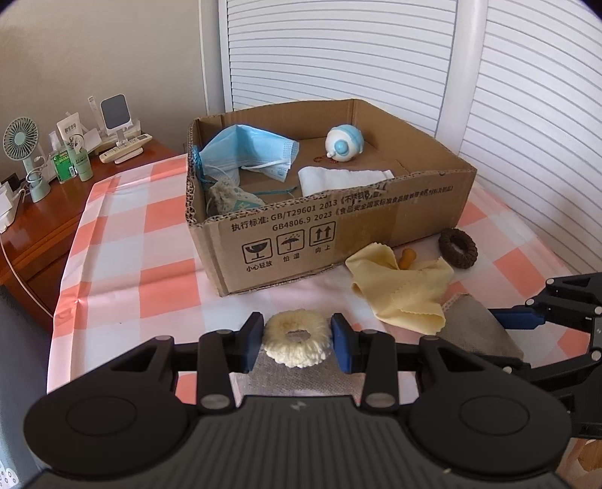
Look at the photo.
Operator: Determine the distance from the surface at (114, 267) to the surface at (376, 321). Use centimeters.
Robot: 24.9 centimeters
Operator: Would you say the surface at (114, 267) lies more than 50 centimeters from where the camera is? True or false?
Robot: False
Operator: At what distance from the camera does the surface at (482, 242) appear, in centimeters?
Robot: 26.3 centimeters
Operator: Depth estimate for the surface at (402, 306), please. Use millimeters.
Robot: 193 millimeters
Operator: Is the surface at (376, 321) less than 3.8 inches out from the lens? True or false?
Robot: False
